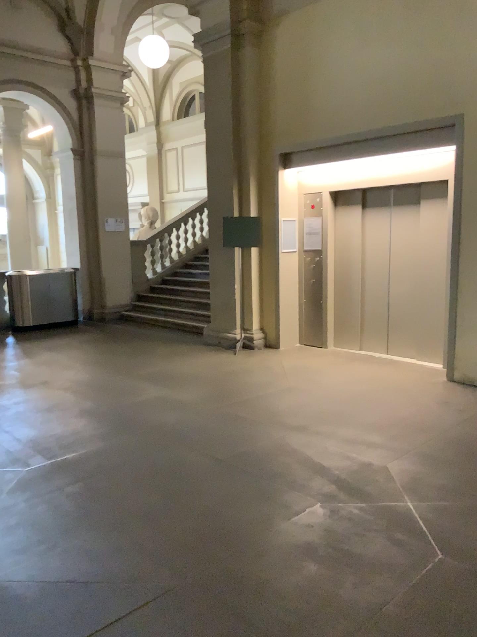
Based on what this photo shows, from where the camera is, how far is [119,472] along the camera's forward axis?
11.4 ft

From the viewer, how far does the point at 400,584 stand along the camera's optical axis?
7.65 ft

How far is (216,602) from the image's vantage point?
2246 mm

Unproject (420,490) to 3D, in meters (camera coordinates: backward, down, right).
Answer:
(-3.17, 1.07, 1.09)

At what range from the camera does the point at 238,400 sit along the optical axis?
4945 mm

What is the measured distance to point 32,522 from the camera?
9.43 feet

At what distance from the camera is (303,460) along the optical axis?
3.63 meters

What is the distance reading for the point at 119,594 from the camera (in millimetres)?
2301

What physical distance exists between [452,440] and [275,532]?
1.79 metres

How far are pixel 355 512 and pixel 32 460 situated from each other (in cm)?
220

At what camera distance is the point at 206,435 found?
4.11 meters

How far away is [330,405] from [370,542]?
6.89ft

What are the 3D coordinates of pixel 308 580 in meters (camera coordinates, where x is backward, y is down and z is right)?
(-2.38, 1.20, 0.32)

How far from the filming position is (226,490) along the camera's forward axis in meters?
3.22

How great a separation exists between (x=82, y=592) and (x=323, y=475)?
5.40ft

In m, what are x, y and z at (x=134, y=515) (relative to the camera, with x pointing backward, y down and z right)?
(-2.94, 1.13, -0.57)
